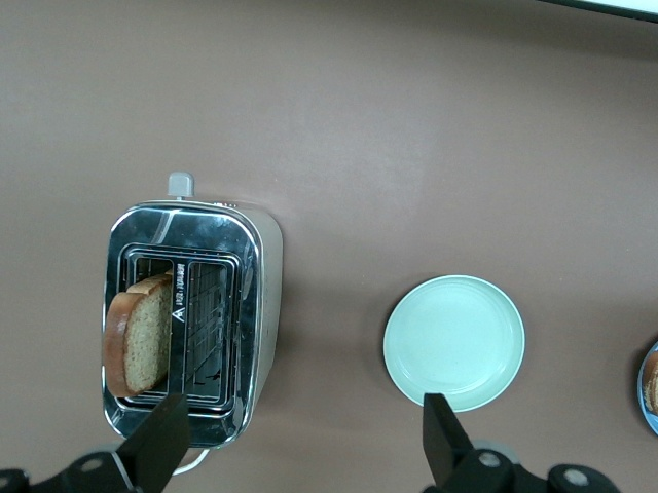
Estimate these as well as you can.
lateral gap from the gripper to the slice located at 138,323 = left: 16.5 cm
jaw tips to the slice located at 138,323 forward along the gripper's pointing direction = 19.1 cm
